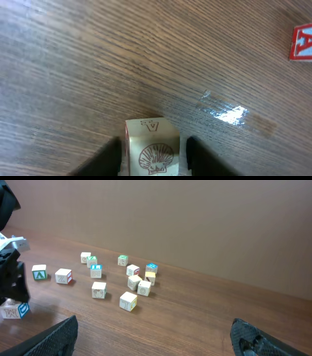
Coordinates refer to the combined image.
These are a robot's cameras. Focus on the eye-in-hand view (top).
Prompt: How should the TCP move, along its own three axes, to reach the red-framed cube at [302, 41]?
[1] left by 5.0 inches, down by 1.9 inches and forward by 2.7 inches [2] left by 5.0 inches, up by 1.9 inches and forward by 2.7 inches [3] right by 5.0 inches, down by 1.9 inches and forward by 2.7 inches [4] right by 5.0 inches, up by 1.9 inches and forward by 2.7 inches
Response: [4]

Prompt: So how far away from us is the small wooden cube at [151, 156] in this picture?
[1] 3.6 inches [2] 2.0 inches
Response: [1]

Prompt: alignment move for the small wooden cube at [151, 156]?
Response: left by 0.1 inches and down by 0.1 inches

